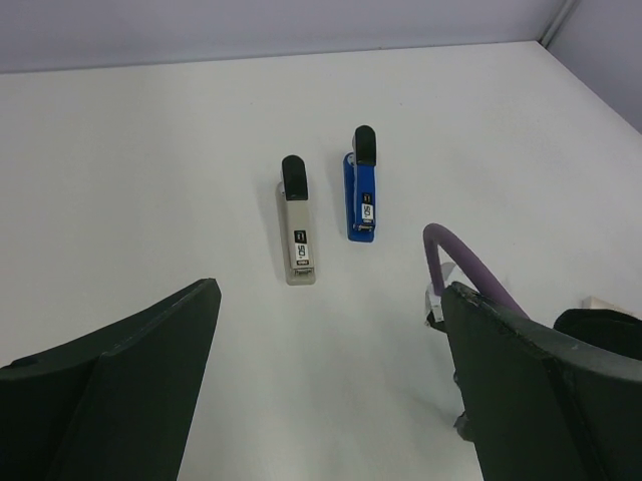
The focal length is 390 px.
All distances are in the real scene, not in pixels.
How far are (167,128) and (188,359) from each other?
50.5 cm

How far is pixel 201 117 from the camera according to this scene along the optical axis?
57.2cm

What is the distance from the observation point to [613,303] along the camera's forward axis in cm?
48.8

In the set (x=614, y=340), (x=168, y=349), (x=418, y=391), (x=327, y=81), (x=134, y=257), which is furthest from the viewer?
(x=327, y=81)

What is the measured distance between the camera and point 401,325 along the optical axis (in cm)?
42.9

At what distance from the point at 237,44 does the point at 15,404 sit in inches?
28.75

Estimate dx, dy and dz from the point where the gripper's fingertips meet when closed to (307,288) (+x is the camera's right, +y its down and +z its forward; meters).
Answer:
(-0.022, 0.033, 0.289)

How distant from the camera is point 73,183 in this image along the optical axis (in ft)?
1.550

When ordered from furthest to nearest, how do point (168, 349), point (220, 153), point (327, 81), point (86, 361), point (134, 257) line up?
point (327, 81) → point (220, 153) → point (134, 257) → point (168, 349) → point (86, 361)

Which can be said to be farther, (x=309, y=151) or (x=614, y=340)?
(x=309, y=151)

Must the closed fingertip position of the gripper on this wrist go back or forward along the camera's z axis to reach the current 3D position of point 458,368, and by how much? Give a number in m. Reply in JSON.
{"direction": "back", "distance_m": 0.019}

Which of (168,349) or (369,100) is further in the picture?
(369,100)

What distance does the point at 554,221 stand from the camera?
1.822ft

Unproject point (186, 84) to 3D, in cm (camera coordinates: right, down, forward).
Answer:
(-22.0, -24.6, 61.2)

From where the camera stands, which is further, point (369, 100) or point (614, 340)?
point (369, 100)

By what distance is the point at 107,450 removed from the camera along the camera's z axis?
0.078m

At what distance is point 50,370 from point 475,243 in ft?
1.668

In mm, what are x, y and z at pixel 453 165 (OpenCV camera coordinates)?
(193, -114, 592)

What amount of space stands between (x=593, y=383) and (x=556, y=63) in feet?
3.218

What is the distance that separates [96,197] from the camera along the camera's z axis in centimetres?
46.6

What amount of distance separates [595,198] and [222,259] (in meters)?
0.562

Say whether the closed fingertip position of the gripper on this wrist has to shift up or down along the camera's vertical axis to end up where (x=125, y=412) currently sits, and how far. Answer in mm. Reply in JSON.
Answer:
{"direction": "down", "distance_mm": 18}

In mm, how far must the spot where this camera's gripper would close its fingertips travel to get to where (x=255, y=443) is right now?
258

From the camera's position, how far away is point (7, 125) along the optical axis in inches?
20.10

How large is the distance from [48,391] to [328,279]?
390 millimetres

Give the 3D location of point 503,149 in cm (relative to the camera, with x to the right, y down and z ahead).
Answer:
(28.8, -14.9, 63.3)

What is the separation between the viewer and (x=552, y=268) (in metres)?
0.507
